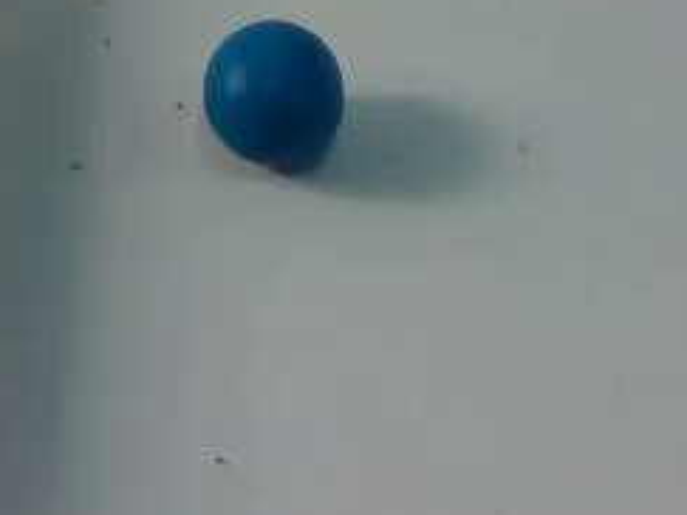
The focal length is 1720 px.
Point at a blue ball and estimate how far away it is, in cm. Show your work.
Position in the image: (275, 100)
Opposite edges: (250, 160), (297, 26)
Size in the image = sqrt((297 - 250)**2 + (160 - 26)**2) = 142 px
Real size ~ 4.1 cm
Distance = focal length * real size / size in the image = 1720 * 4.1 / 142 = 49.7 cm
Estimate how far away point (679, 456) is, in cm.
44.6
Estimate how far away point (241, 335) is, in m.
0.486
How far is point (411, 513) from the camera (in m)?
0.442
